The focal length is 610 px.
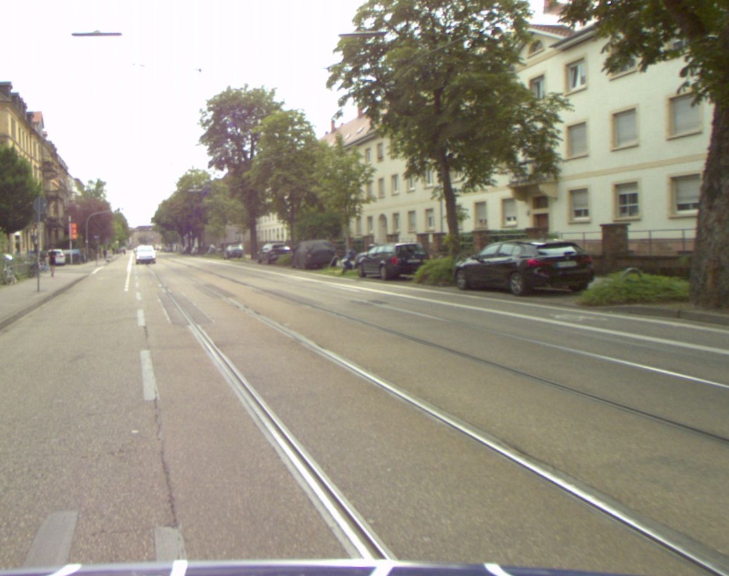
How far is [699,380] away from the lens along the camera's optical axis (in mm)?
8101

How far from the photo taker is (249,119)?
154ft

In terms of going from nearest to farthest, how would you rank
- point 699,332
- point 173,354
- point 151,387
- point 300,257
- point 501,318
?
point 151,387, point 173,354, point 699,332, point 501,318, point 300,257

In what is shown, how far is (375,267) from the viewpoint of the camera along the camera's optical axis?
26.0 meters

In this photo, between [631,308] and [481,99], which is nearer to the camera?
[631,308]

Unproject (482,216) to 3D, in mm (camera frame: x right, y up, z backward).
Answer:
(6278, 4317, -39826)

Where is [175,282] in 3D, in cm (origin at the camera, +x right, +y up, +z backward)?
(-808, 17, -2479)

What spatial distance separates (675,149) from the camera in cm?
2740

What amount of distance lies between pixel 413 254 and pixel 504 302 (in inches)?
316

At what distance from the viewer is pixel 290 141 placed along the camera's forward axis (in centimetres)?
4005

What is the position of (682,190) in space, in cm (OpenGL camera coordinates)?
(1115, 375, -2739)

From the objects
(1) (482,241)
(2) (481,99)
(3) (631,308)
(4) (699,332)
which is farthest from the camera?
(1) (482,241)

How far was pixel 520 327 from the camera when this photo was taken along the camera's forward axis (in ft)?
39.5

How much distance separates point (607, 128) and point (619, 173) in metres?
2.11

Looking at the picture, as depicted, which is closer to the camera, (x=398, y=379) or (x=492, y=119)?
(x=398, y=379)

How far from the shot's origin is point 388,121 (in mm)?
23475

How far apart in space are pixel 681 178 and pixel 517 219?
977 cm

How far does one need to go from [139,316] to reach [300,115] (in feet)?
97.6

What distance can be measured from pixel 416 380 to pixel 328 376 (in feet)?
3.31

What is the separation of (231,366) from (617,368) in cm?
466

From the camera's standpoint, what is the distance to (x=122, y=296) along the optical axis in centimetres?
1900

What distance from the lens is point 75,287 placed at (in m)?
24.9

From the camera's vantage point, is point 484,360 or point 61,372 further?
point 484,360
